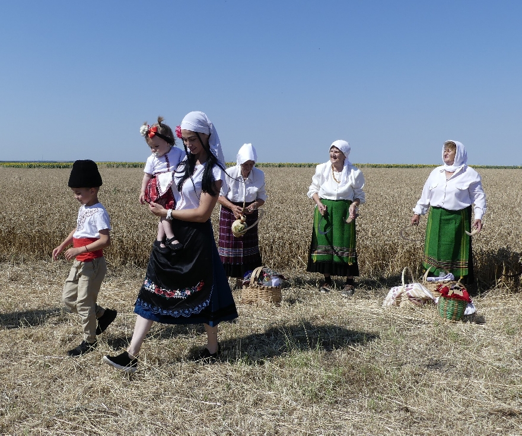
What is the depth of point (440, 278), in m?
6.074
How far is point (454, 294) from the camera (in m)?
5.359
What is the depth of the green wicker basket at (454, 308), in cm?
530.1
